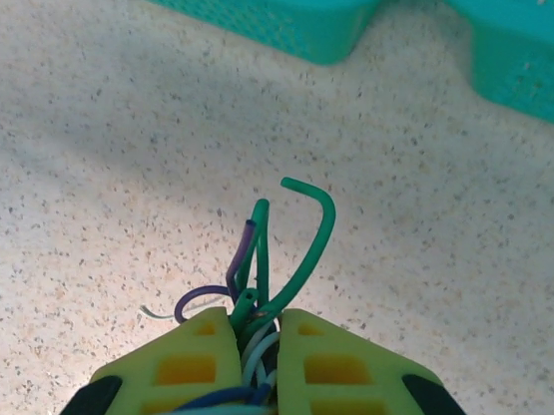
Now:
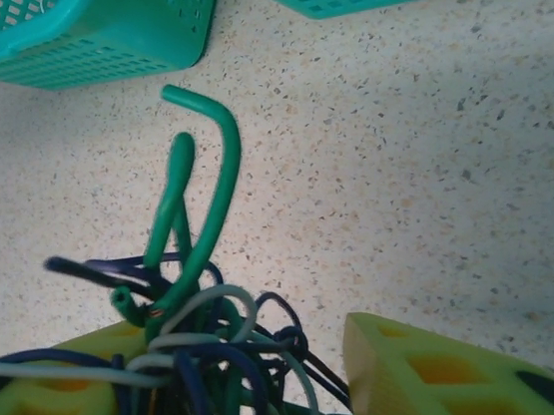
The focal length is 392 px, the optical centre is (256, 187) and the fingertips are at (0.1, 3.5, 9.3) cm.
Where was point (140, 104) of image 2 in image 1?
[243, 70]
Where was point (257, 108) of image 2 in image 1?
[387, 147]
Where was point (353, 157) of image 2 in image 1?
[473, 242]
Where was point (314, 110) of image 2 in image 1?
[448, 180]
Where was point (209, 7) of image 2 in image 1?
[367, 19]
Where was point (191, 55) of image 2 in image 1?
[331, 56]
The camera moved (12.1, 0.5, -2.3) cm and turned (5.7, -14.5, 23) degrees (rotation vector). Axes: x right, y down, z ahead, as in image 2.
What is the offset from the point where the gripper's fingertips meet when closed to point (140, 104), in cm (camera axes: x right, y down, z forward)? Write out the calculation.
Same point in image 1: (243, 70)
Lens distortion: small
Corrected for the turn = (243, 70) rotated by (-5.7, 14.5, -23) degrees = (303, 104)
Shift in x = 303 - 140 = 163 px
Pixels from centre = 303 - 256 = 47 px
Depth = (focal length * move right - pixels from centre * move ahead) / shift = (392 * 12.1 - 47 * (-2.3)) / 163 = (4743.2 - (-108.1)) / 163 = 4851.3 / 163 = 29.8 cm
Right of the camera = (x - centre x) * depth / focal length = (140 - 256) * 29.8 / 392 = -8.8 cm
Down from the camera = (y - centre y) * depth / focal length = (104 - 187) * 29.8 / 392 = -6.3 cm
Offset = (right, down, depth) - fingertips = (-8.8, -6.3, 29.8) - (0.1, 3.5, 9.3) = (-8.9, -9.8, 20.5) cm
Between the fingers? no
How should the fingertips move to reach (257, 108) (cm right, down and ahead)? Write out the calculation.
Same point in image 1: (387, 147)
Lens distortion: small
Corrected for the turn = (387, 147) rotated by (-5.7, 14.5, -23) degrees = (482, 109)
Shift in x = 482 - 257 = 225 px
Pixels from centre = 482 - 256 = 226 px
Depth = (focal length * move right - pixels from centre * move ahead) / shift = (392 * 12.1 - 226 * (-2.3)) / 225 = (4743.2 - (-519.8)) / 225 = 5263 / 225 = 23.4 cm
Right of the camera = (x - centre x) * depth / focal length = (257 - 256) * 23.4 / 392 = 0.1 cm
Down from the camera = (y - centre y) * depth / focal length = (108 - 187) * 23.4 / 392 = -4.7 cm
Offset = (right, down, depth) - fingertips = (0.1, -4.7, 23.4) - (0.1, 3.5, 9.3) = (0.0, -8.2, 14.1) cm
Between the fingers? no
